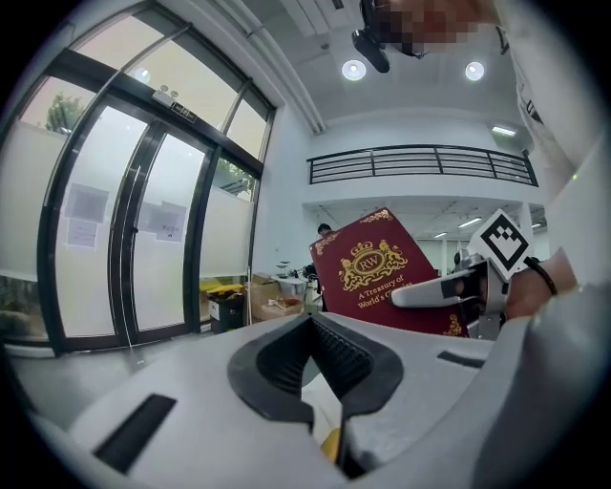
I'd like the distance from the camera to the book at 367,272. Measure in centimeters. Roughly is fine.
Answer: 19 centimeters.
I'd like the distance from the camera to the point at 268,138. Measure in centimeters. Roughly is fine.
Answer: 260 centimeters.
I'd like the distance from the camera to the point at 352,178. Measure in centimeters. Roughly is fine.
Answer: 305 centimeters.
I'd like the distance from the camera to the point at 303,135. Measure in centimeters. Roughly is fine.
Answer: 335 centimeters.
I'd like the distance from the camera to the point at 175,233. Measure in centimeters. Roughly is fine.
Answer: 129 centimeters.
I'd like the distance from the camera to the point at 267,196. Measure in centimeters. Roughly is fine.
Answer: 238 centimeters.
